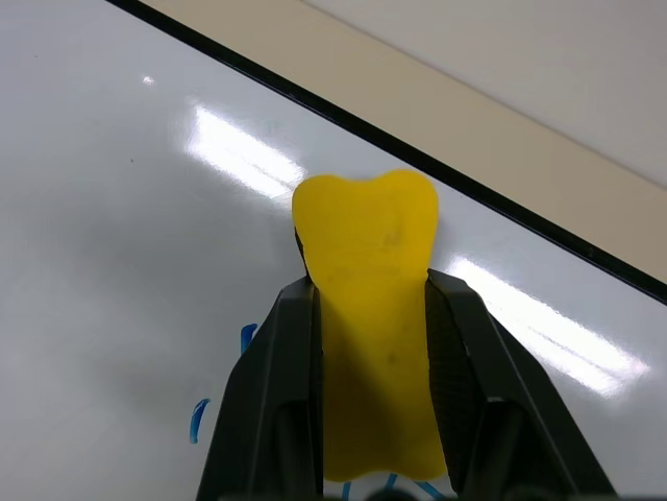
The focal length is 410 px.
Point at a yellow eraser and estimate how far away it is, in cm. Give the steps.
Position in the image: (371, 302)
Edge pixels: (364, 179), (373, 472)
Apparent size = sqrt((373 - 364)^2 + (472 - 179)^2) = 293 px
Real size: about 6.6 cm
Depth = focal length * real size / apparent size = 410 * 6.6 / 293 = 9.2 cm
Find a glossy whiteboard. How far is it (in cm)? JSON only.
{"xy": [124, 209], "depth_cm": 11.7}
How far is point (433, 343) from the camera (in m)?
0.087
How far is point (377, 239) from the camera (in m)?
0.095
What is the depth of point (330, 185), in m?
0.097
